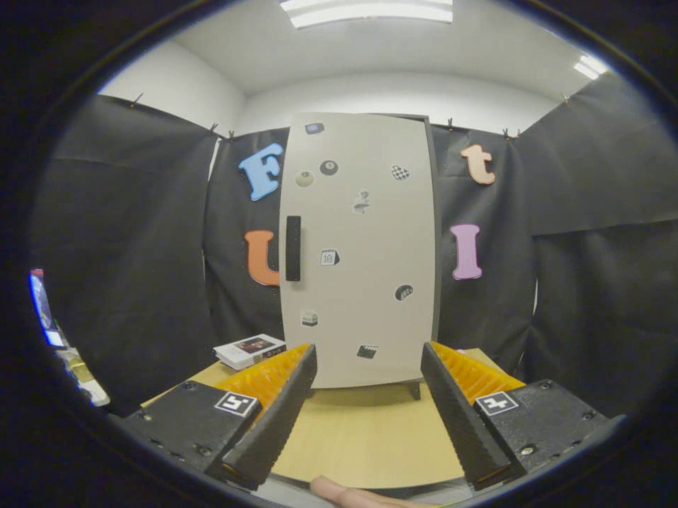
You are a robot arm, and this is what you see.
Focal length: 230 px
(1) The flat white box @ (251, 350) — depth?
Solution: 73.5 centimetres
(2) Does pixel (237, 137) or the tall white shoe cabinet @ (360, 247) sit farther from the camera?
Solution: Pixel (237, 137)
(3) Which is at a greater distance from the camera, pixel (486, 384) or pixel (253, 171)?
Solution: Pixel (253, 171)
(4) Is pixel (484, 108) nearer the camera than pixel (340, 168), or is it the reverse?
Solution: Pixel (340, 168)
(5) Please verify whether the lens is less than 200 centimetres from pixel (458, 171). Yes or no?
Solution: Yes
